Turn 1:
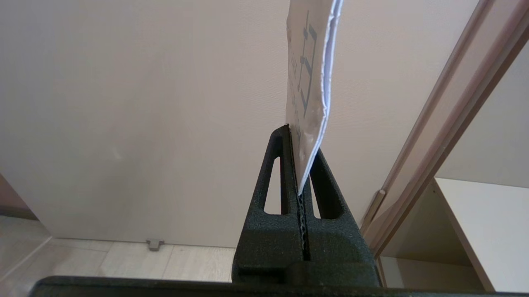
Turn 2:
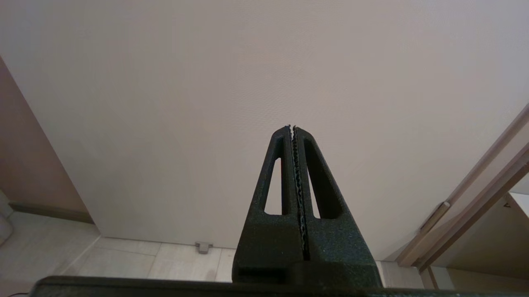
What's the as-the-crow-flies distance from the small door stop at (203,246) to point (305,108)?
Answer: roughly 0.549 metres
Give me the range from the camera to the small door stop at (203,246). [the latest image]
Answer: roughly 0.795 metres
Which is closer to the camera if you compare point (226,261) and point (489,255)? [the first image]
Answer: point (489,255)
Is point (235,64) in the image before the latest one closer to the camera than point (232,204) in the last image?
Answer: yes
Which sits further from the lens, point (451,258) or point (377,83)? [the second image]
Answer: point (451,258)
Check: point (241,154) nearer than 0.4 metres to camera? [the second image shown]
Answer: no
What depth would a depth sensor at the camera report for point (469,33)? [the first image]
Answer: roughly 0.390 metres
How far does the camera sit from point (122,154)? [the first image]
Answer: roughly 0.579 metres
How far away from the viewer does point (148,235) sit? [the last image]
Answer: roughly 0.795 metres
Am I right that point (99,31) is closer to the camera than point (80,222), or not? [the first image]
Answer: yes
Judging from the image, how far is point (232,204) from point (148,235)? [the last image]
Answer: roughly 0.315 metres
